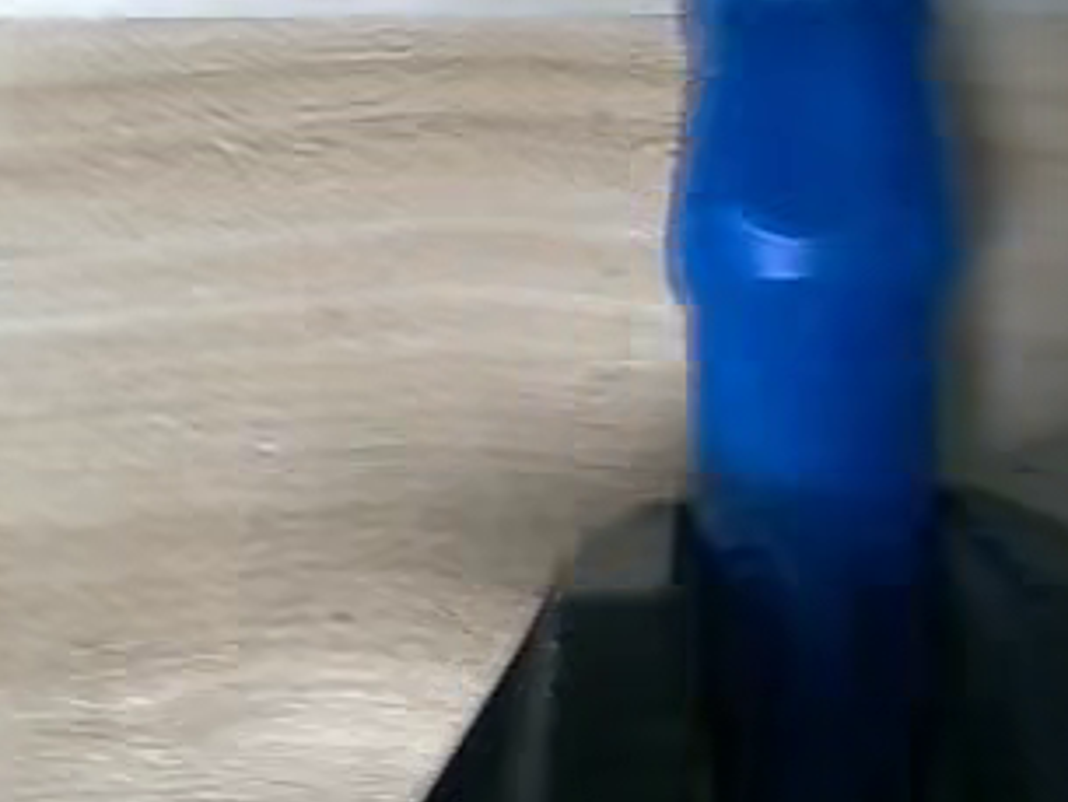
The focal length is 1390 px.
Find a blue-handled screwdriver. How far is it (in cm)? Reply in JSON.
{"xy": [810, 457], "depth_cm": 8.9}
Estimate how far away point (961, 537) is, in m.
0.088
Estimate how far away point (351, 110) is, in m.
0.120
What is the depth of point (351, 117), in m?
0.120
